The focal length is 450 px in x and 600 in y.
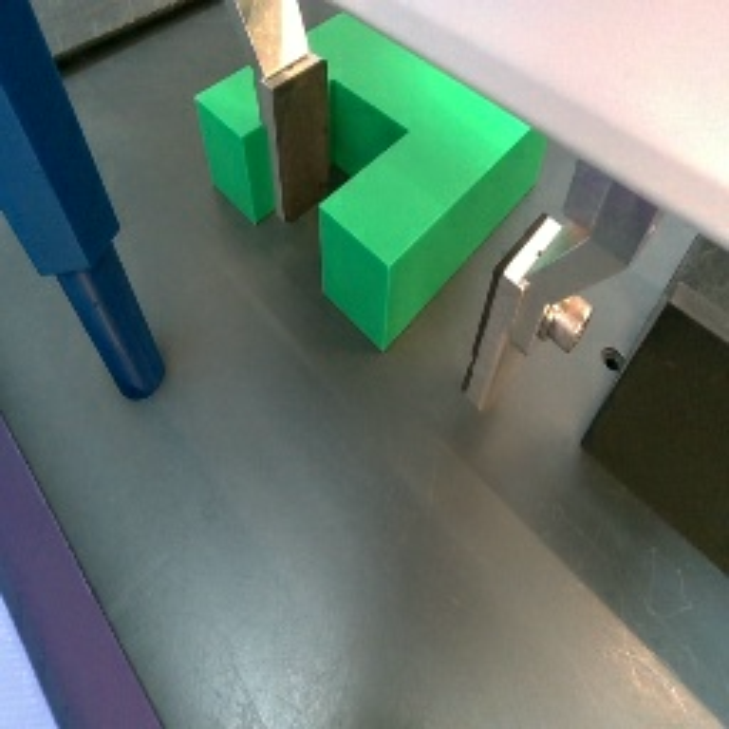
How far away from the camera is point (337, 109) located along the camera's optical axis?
182mm

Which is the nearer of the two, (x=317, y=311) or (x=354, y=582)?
(x=354, y=582)

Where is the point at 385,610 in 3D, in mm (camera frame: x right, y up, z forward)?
(8, -47, 114)

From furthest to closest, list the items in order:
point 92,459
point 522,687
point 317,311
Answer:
point 317,311, point 92,459, point 522,687

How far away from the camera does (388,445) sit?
13.6 cm

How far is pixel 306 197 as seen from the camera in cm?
17.9

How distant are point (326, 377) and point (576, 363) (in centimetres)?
8.5

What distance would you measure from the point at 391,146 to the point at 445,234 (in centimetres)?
4.1

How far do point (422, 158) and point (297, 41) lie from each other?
2.07 inches

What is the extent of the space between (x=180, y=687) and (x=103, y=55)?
0.817 feet

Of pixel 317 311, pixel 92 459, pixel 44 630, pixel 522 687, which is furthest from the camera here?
pixel 317 311

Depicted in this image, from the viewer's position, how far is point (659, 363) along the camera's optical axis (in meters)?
0.105

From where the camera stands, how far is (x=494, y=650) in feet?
0.361

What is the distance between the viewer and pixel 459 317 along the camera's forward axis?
0.523ft

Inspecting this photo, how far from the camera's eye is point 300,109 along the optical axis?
0.529 feet

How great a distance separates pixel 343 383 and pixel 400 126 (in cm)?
7.4

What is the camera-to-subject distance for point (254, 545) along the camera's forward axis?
0.121m

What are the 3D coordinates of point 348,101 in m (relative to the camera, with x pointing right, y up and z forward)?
(-0.003, 0.079, 0.176)

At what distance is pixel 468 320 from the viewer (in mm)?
159

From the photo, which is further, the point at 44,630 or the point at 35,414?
the point at 35,414

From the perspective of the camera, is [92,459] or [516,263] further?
[92,459]

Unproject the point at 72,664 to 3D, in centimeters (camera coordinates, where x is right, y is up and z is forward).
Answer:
(-4.6, -3.6, 7.1)

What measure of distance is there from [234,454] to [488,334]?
7.8 cm
